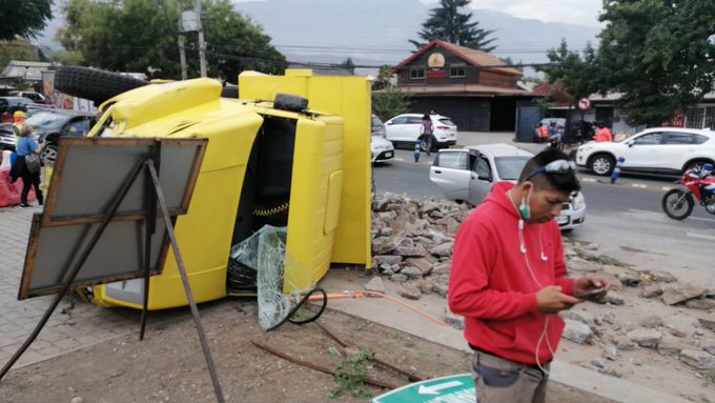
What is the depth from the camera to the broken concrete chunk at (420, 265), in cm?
732.8
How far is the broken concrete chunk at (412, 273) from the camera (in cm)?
710.9
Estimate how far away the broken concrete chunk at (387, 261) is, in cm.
729.3
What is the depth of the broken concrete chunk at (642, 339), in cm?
551.6
